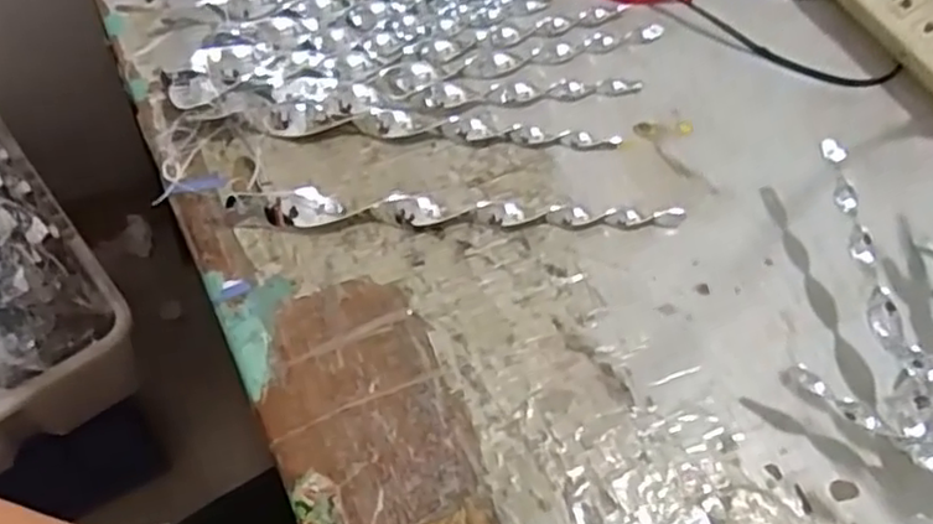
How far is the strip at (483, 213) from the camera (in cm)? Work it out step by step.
Opposite edges: (224, 207), (686, 210)
True span: about 29.7 cm
Span in pixels = sqrt((686 - 224)^2 + (210 - 207)^2) = 462 px
Focal length: about 800 px
Depth = focal length * true span / span in pixels = 800 * 29.7 / 462 = 51.4 cm
